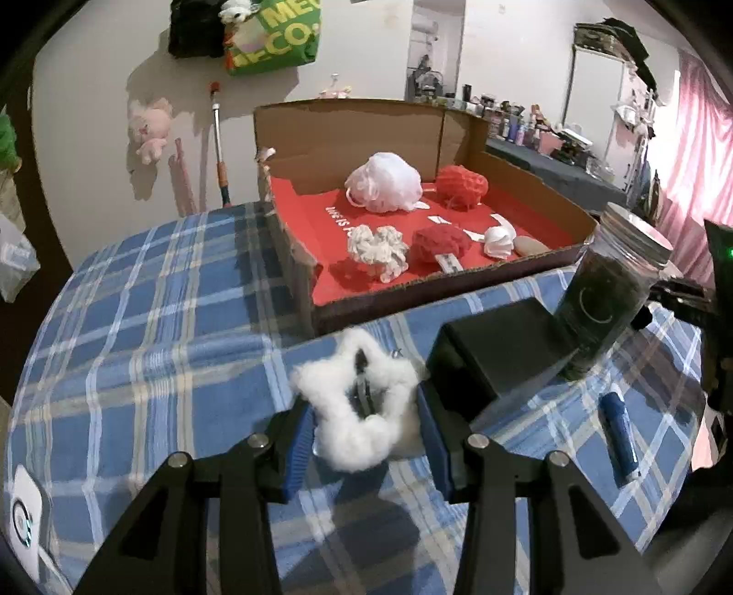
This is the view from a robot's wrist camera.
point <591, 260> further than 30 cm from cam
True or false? False
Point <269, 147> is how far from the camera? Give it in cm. Approx. 29.4 cm
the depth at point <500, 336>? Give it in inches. Approx. 4.5 in
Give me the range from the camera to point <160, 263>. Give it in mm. Approx. 246 mm
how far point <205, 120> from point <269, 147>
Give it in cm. Approx. 87.4 cm
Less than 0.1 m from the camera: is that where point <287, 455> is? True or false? True
